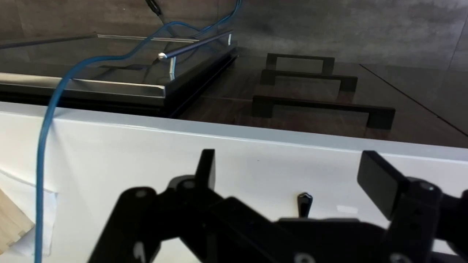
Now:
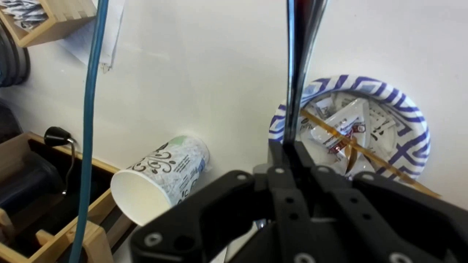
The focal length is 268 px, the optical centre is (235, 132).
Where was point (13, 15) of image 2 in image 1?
out of view
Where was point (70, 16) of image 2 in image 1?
[11, 242]
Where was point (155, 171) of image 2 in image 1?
out of view
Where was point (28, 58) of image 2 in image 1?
out of view
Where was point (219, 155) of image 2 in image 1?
out of view
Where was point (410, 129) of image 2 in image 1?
out of view
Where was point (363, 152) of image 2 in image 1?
out of view
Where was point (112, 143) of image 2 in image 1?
out of view
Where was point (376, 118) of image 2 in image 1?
out of view
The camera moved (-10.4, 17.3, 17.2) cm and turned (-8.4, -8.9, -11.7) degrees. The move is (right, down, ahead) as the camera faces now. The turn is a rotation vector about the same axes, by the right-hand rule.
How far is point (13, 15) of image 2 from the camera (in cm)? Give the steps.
Match in image 1: out of view, so can't triangulate
Depth by eye: about 31.7 cm
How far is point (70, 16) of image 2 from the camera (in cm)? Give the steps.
Match in image 1: (11, 242)
Lens distortion: small
Corrected for the turn = (11, 242) rotated by (8.4, 8.9, 11.7) degrees = (69, 153)
Shift in y = 153 - 16 = 137 px
Pixels from centre = 153 - 132 = 21 px
Depth = (focal length * move down - pixels from centre * move ahead) / shift = (268 * 17.3 - 21 * 17.2) / 137 = (4636.4 - 361.2) / 137 = 4275.2 / 137 = 31.2 cm
